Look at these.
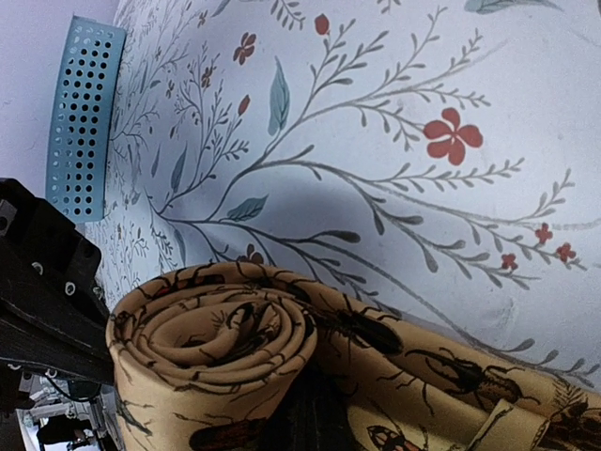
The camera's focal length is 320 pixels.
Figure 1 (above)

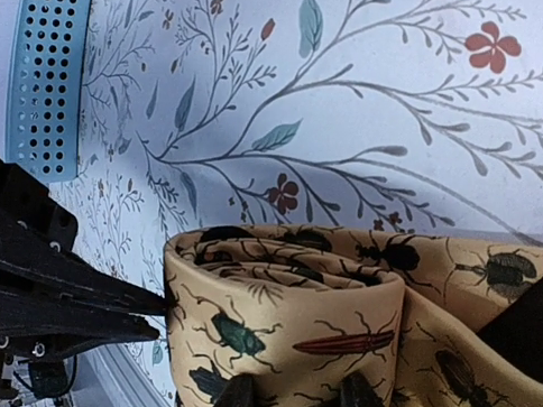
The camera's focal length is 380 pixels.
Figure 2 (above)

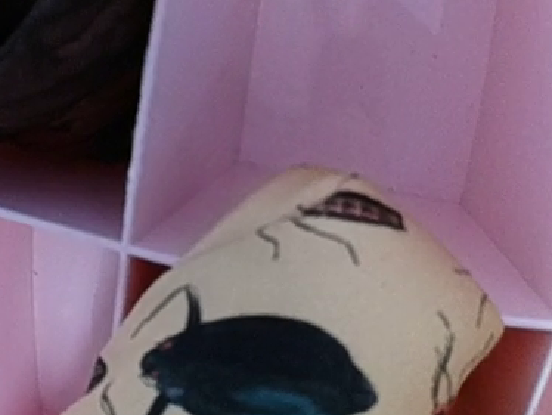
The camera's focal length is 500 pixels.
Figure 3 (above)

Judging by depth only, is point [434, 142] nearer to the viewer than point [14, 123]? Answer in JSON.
{"result": false}
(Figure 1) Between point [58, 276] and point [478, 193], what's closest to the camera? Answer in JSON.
{"result": "point [478, 193]"}
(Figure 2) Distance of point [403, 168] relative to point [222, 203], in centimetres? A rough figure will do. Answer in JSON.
{"result_cm": 9}
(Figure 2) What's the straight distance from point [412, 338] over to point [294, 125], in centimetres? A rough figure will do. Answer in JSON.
{"result_cm": 8}
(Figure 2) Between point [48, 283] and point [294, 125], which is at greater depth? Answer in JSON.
{"result": "point [294, 125]"}
